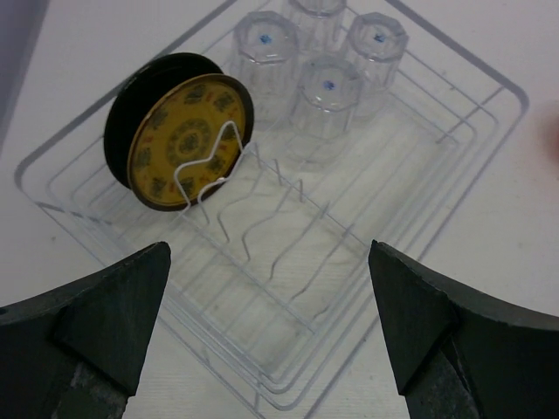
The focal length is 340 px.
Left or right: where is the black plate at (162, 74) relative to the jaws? left
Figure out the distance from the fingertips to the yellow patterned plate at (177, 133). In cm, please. around 21.3 cm
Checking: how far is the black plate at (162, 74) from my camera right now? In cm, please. around 29.4 cm
